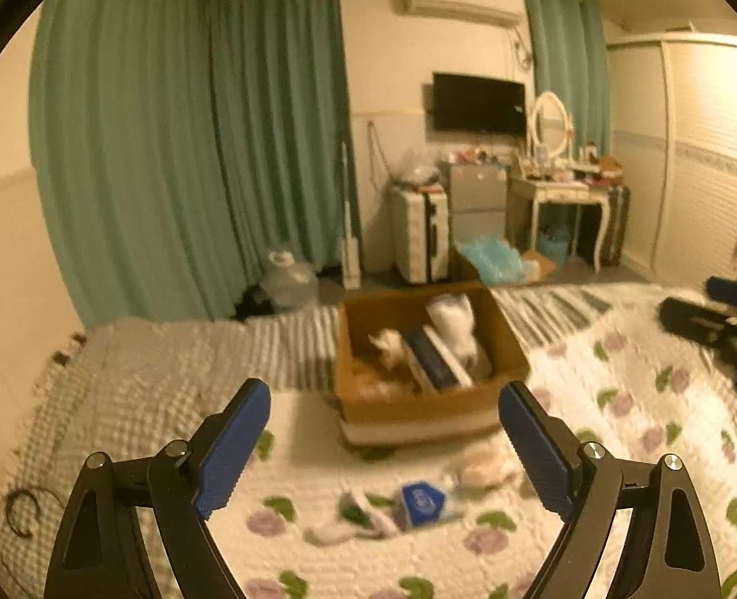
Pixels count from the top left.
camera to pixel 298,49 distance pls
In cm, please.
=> 161.3
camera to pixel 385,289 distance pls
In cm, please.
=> 212.0
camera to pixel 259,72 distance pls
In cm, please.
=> 165.7
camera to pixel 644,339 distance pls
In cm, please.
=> 38.2
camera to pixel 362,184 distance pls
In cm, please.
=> 207.5
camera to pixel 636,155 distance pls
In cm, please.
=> 167.9
